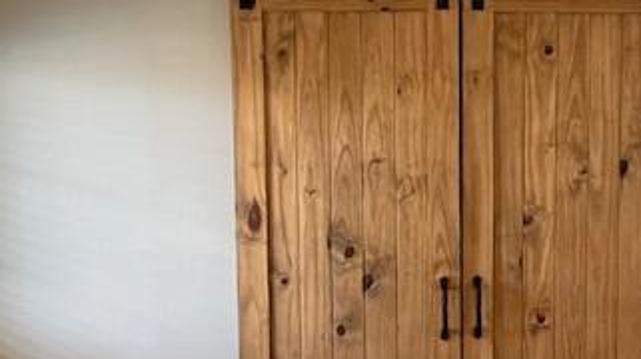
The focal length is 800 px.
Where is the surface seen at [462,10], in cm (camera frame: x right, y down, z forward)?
(48, -58, 271)

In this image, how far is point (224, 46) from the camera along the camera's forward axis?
2816 millimetres

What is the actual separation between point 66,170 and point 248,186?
2.04ft

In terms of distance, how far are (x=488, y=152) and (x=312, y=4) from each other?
2.54 feet

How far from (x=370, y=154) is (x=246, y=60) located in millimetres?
517

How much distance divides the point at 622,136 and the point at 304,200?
1.13 meters

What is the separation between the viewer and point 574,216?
2.68 meters

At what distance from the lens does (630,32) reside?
266 centimetres

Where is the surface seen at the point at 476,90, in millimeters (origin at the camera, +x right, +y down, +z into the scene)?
(532, -305, 2697)

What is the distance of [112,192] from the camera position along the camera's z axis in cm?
287

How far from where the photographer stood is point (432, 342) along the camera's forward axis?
272 cm

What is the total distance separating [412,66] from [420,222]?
53 cm

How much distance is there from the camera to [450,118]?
106 inches

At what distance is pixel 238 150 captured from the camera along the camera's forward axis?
9.14 ft

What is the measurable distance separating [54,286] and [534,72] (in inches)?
71.1

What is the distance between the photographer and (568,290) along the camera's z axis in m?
2.69

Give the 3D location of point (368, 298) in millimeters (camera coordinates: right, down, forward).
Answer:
(167, 412, 2750)

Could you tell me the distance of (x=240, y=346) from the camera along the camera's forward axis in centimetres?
280
